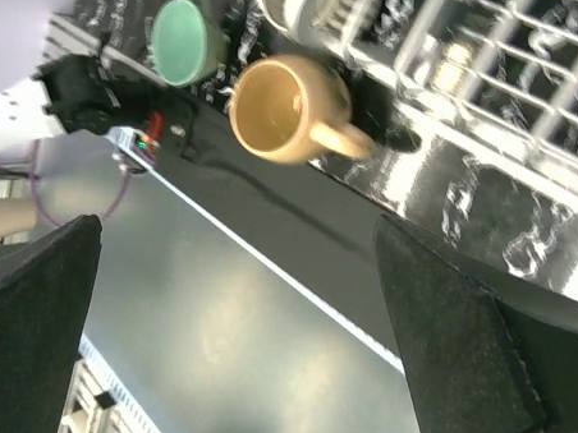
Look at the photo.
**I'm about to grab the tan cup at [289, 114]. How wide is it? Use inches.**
4.3in.

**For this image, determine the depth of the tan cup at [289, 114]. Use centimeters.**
49.4cm.

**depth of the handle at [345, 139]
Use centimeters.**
41.0cm.

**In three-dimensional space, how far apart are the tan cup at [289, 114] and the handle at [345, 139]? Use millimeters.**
96mm.

